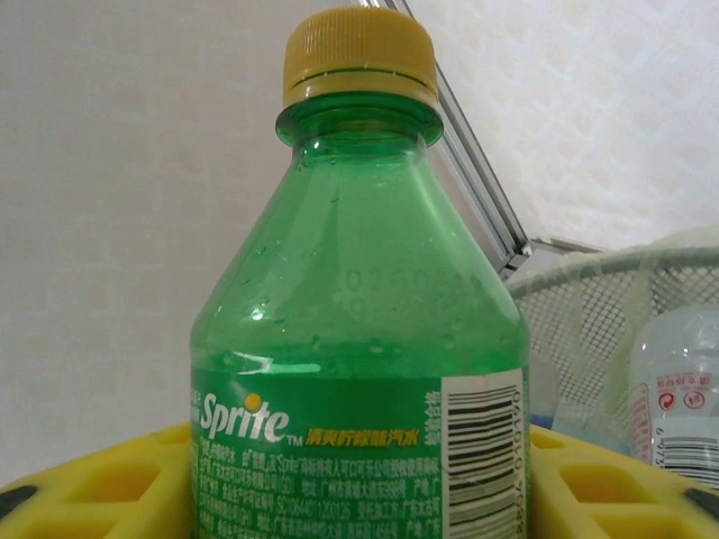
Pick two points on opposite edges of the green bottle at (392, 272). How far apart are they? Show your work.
Physical size ≈ 4.4 cm
Opposite edges: (223, 276), (494, 271)
Size in pixels = √((494 - 223)² + (276 - 271)²) = 271 px
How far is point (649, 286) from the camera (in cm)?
17.5
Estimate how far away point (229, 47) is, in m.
0.446
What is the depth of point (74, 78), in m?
0.389
